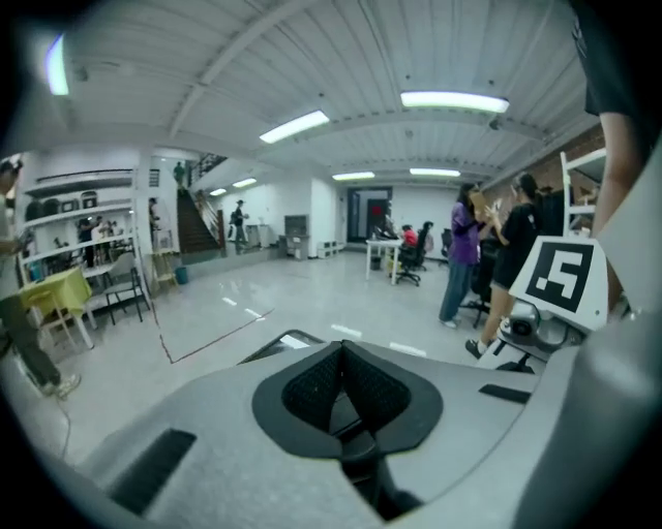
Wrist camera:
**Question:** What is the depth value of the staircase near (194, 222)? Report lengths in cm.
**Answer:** 406.2 cm

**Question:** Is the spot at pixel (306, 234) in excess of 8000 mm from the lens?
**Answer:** No

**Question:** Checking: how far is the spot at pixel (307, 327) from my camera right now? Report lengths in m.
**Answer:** 1.534 m

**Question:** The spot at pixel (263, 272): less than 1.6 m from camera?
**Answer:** No

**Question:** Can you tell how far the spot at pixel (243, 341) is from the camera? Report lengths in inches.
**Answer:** 47.8 in

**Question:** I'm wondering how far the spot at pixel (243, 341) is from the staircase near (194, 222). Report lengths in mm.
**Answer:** 5282 mm

